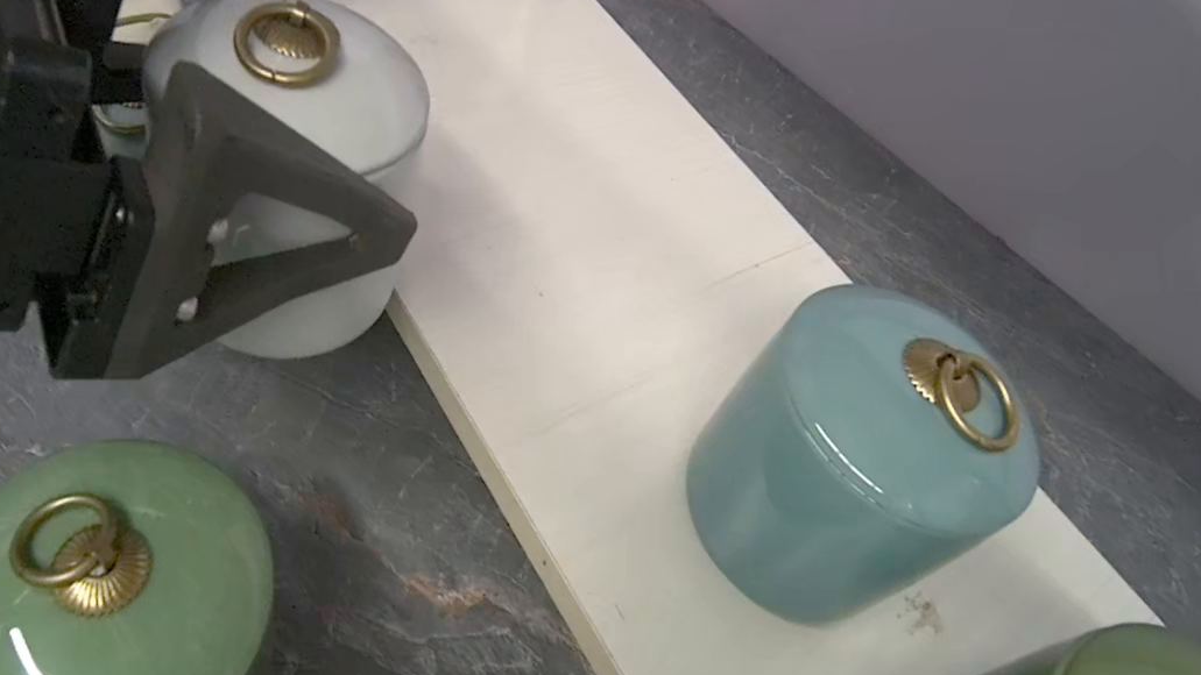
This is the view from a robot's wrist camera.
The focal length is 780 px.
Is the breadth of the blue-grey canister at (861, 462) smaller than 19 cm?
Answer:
yes
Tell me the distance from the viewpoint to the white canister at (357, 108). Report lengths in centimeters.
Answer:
19.6
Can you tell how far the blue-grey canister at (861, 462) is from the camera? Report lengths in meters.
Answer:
0.201
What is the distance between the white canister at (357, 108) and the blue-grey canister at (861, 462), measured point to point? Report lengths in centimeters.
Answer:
15.3
